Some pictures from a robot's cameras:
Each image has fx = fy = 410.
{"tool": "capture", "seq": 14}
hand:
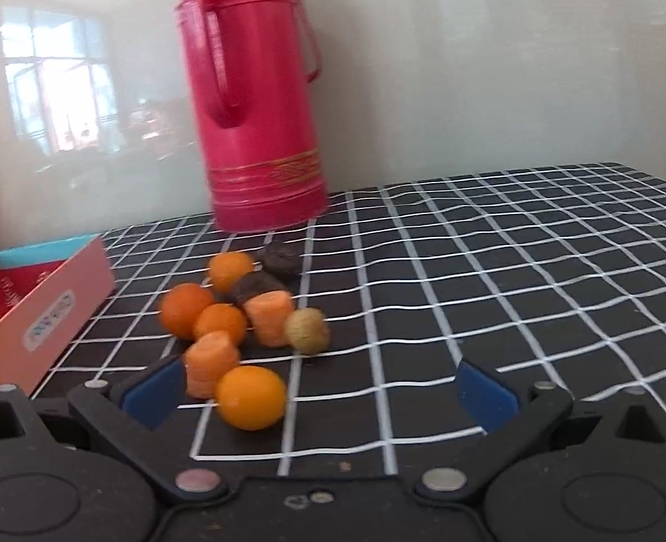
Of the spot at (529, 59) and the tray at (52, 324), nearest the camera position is the tray at (52, 324).
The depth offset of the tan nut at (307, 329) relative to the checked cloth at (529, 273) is -5.8 cm.
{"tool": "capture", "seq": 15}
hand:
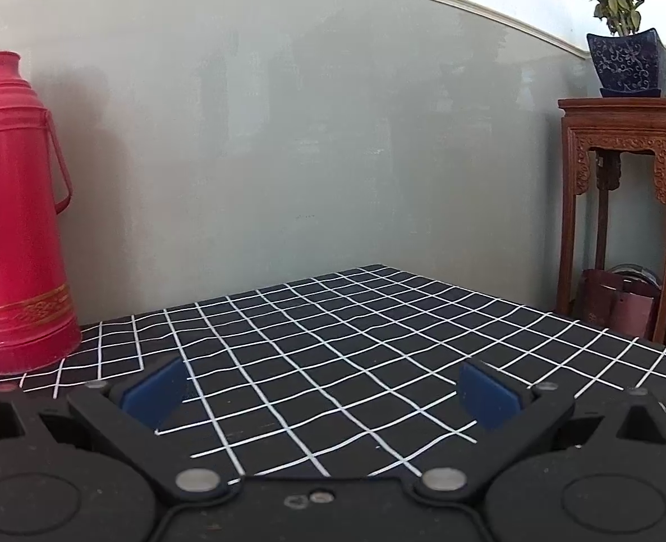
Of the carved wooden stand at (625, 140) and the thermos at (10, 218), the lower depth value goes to the thermos.
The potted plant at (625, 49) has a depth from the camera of 66.5 cm.
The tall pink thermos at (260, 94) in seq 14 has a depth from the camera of 40.5 cm.
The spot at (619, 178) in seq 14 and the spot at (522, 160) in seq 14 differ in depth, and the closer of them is the spot at (619, 178) in seq 14.
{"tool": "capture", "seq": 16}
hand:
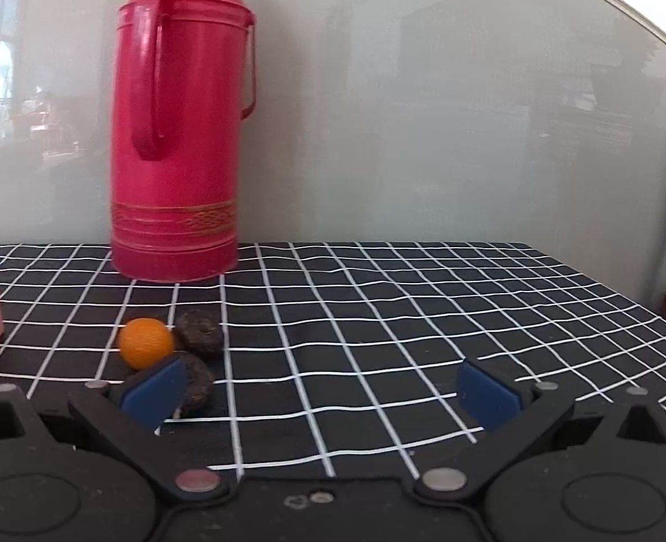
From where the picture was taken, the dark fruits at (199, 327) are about 27.7 cm away.
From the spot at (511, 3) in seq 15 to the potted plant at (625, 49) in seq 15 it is 33.0 cm.
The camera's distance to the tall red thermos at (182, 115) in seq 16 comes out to 34.1 cm.
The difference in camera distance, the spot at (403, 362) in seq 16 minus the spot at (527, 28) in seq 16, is -25.0 cm.
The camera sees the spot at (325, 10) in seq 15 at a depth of 60.4 cm.
